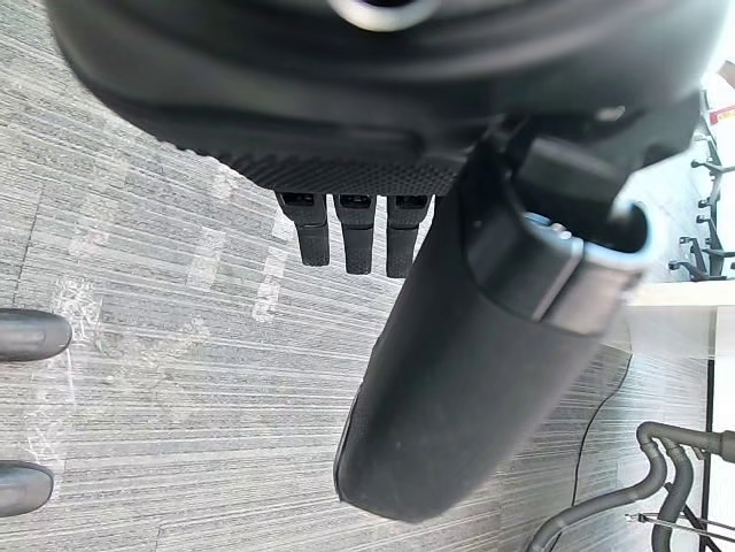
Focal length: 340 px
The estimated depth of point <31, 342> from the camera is 0.428m.
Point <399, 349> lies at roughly 0.056m from the camera.
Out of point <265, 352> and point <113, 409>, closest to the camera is point <113, 409>.
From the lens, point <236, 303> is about 0.589m away.
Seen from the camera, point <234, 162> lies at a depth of 0.077m.
